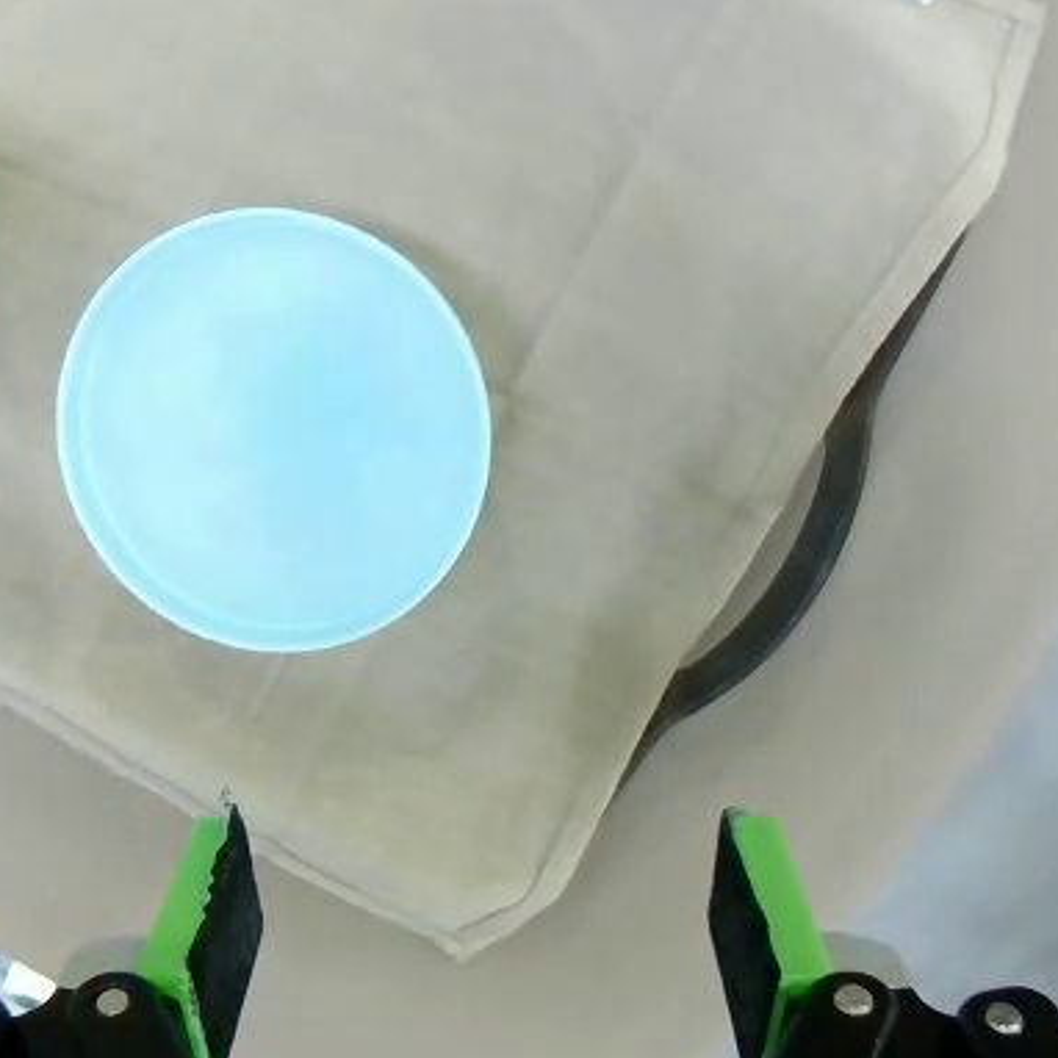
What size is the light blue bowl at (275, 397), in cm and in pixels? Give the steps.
True size ≈ 11.3 cm
Opposite edges: (272, 209), (272, 649)
Apparent size = 649 − 209 = 440 px
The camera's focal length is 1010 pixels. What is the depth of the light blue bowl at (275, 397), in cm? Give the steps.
Distance from the camera = focal length × true size ÷ apparent size = 1010 × 11.3 ÷ 440 = 25.9 cm
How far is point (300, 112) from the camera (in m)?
0.264
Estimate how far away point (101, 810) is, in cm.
35.2
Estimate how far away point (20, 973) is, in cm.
55.7
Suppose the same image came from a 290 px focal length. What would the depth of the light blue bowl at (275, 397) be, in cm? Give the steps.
Distance from the camera = focal length × true size ÷ apparent size = 290 × 11.3 ÷ 440 = 7.4 cm
